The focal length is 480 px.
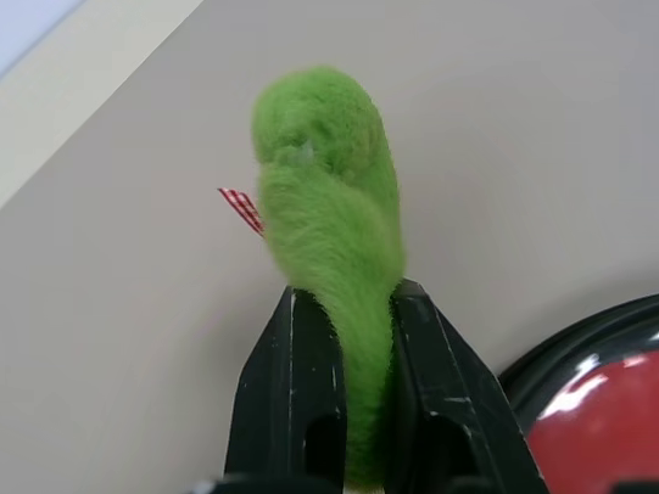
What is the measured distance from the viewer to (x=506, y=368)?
170 millimetres

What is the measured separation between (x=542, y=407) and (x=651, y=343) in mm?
41

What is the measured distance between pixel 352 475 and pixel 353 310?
0.079 ft

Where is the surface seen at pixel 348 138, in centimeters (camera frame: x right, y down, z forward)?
(0.3, -2.0, 8.8)

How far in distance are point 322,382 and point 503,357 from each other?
0.126m

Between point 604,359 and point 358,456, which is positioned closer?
point 358,456

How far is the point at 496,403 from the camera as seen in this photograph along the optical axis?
65 millimetres

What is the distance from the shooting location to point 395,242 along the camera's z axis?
0.087 meters

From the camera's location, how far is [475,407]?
2.53 inches

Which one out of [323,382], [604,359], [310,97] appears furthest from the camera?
[604,359]

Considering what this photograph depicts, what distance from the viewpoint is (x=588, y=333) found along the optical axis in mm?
164

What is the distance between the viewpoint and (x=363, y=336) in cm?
7.2

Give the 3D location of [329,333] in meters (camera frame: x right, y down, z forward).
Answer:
(0.000, 0.013, 0.070)

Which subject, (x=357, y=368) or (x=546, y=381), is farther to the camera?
(x=546, y=381)

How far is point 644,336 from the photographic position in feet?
0.527

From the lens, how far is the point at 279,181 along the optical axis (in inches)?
3.26

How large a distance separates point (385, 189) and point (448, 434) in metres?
0.047

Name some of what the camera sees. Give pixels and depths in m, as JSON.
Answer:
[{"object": "green zipper charm", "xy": [327, 185], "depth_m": 0.084}]
